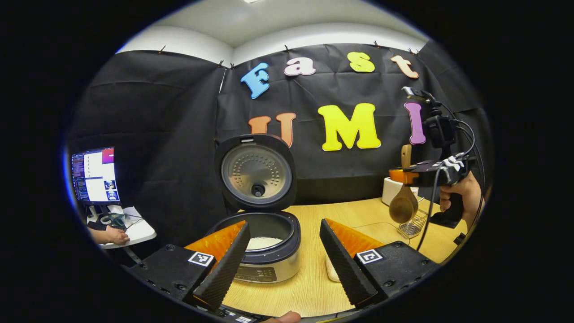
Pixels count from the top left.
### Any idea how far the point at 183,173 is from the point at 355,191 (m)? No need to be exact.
About 1.05 metres

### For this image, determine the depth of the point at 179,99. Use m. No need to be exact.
About 0.67 metres

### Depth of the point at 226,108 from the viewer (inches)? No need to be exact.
About 36 inches

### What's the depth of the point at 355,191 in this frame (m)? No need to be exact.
About 0.73 metres

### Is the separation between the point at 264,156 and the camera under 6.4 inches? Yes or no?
No

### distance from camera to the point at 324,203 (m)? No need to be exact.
About 0.80 metres

